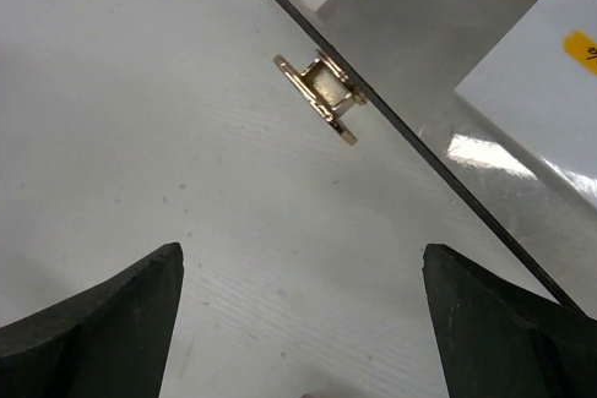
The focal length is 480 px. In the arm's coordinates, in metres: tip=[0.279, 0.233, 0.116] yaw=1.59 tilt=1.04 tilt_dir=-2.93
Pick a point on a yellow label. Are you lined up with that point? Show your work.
Yellow label: pixel (590, 54)
Spot straight below the gripper: (374, 261)
Gap right in the picture ~ 0.093 m
Gap up in the picture ~ 0.067 m
Picture right, in the arm's axes = (cos(yaw), sin(yaw)) = (cos(1.59), sin(1.59)) = (-0.019, 1.000)
Picture up, in the arm's axes = (-sin(yaw), cos(yaw)) = (-1.000, -0.019)
Move = gap right * picture right + gap up * picture up = 0.093 * (-0.019, 1.000) + 0.067 * (-1.000, -0.019) = (-0.069, 0.092) m
Goal = tip + move = (0.279, 0.233) + (-0.069, 0.092) = (0.210, 0.325) m
Length of the move = sqrt((-0.069)**2 + 0.092**2) = 0.115 m
Lined up (within 0.02 m)? 0.115 >= 0.02, so no
